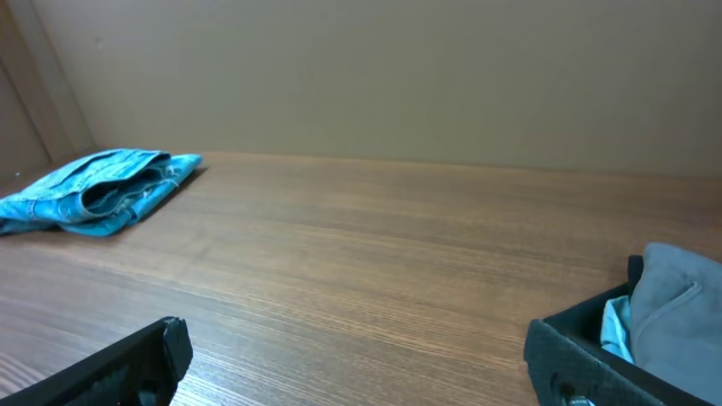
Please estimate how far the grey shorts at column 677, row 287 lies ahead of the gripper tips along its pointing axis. ~15.7 centimetres
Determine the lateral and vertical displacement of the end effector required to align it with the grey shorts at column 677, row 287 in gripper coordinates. right: 24.5 centimetres, down: 10.5 centimetres
